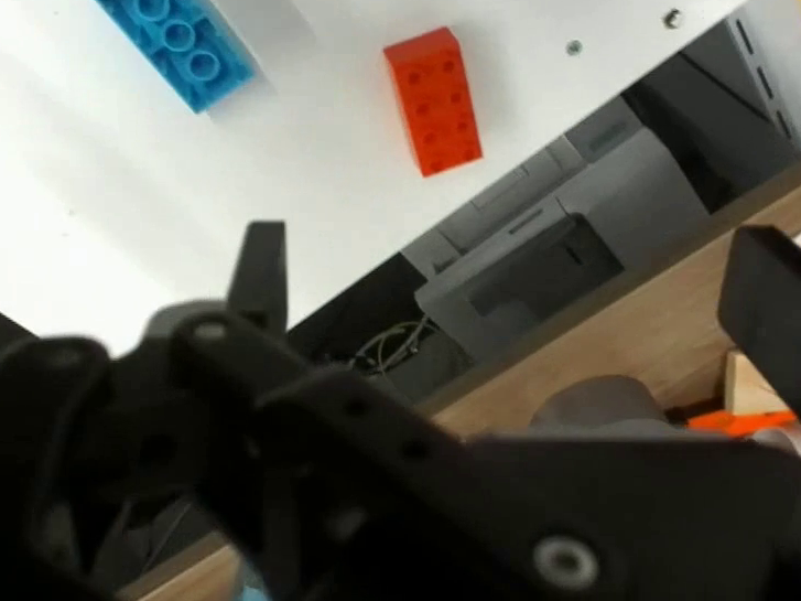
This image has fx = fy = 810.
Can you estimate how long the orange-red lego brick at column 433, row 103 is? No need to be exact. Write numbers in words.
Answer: Six centimetres
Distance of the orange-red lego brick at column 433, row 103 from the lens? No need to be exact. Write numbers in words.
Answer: Thirty-seven centimetres
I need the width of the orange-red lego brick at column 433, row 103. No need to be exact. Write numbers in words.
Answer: Three centimetres
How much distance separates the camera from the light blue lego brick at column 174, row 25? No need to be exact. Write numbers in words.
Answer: Thirty-three centimetres
